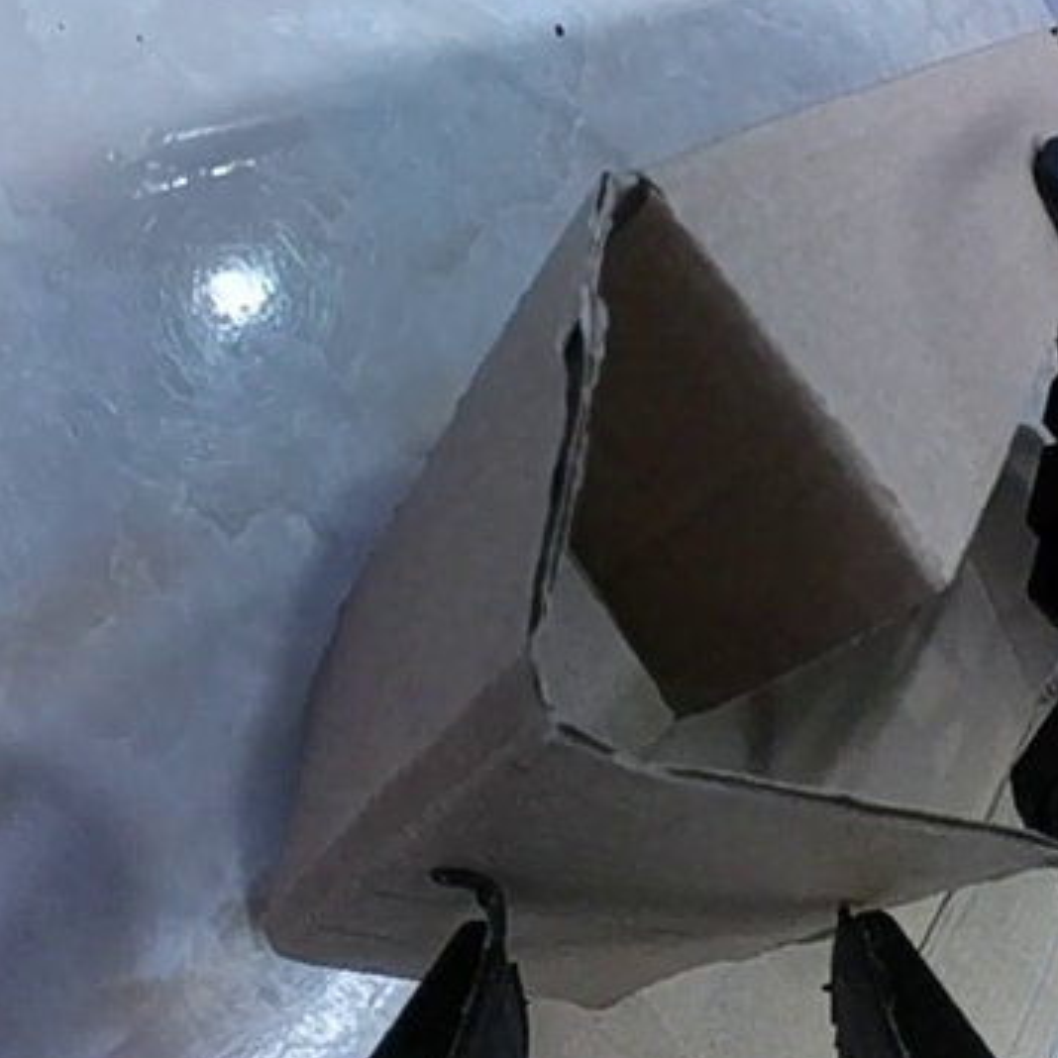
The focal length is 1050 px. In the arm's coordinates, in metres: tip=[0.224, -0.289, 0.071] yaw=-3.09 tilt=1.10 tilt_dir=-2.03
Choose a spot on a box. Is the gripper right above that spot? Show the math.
Box: pixel (708, 479)
Spot straight below the gripper: (557, 951)
Error right in the image ≈ 0.002 m
Error up in the image ≈ 0.050 m
Image right, in the arm's axes = (cos(yaw), sin(yaw)) = (cos(-3.09), sin(-3.09)) = (-0.999, -0.052)
Image up, in the arm's axes = (-sin(yaw), cos(yaw)) = (0.052, -0.999)
Move = error right × image right + error up × image up = 0.002 × (-0.999, -0.052) + 0.050 × (0.052, -0.999) = (0.001, -0.050) m
Goal = tip + move = (0.224, -0.289) + (0.001, -0.050) = (0.225, -0.339) m
Length of the move = √(0.001² + (-0.050)²) = 0.050 m
Lined up (within 0.02 m)? 0.050 ≥ 0.02, so no
